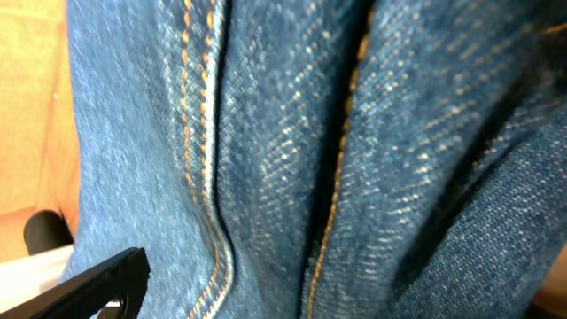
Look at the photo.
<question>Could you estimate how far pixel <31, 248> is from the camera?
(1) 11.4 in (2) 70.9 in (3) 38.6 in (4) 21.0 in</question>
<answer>(4) 21.0 in</answer>
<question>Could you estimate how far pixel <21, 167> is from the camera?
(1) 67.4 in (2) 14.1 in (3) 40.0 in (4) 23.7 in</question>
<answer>(4) 23.7 in</answer>
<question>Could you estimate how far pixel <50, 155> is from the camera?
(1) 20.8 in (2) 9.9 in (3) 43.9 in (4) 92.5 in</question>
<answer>(1) 20.8 in</answer>
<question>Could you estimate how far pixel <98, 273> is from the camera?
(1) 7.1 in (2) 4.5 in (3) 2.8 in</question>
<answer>(3) 2.8 in</answer>
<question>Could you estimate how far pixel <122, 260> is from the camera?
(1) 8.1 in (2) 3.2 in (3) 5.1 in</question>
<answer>(2) 3.2 in</answer>
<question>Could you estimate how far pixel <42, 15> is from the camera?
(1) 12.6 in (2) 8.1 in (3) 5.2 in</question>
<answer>(1) 12.6 in</answer>
